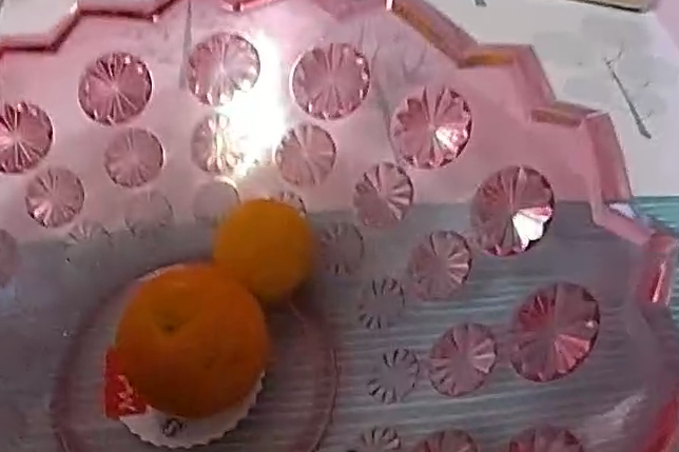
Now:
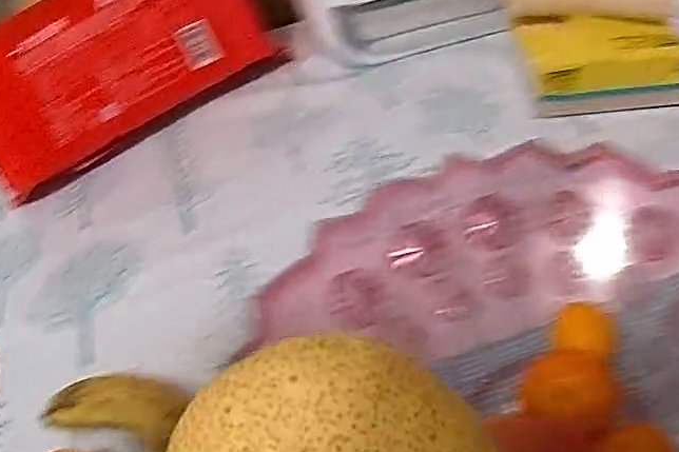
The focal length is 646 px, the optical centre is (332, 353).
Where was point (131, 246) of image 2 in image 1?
out of view
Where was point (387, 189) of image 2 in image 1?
[102, 6]
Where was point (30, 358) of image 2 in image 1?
out of view
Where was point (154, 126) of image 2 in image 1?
out of view
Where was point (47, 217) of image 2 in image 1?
out of view
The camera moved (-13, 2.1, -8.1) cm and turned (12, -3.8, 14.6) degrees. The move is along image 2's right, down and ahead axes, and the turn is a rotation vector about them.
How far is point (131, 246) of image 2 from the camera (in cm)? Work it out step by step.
In image 1: out of view, so can't triangulate
Depth ≈ 46.3 cm
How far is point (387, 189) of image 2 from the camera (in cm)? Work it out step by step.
In image 1: (102, 6)
Lens distortion: too large to triangulate
Depth ≈ 32.5 cm
